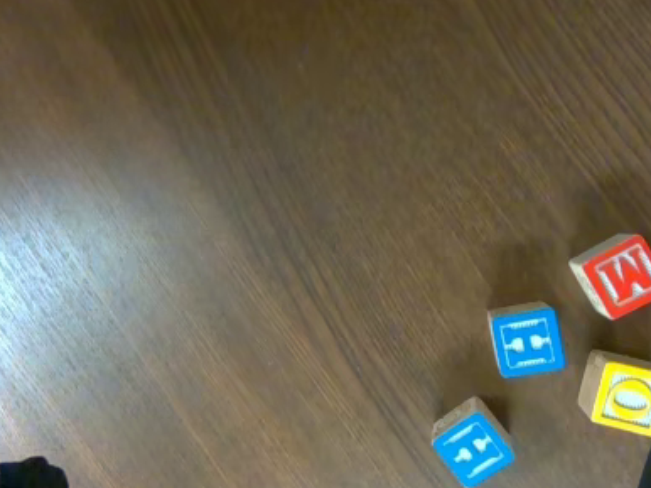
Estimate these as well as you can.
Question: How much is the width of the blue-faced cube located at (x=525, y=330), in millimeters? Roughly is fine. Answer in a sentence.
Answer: To grasp the blue-faced cube located at (x=525, y=330), the gripper must open about 31 millimeters.

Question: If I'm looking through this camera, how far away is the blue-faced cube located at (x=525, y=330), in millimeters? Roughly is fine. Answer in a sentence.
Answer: The estimated depth of the blue-faced cube located at (x=525, y=330) from the camera is 262 millimeters.

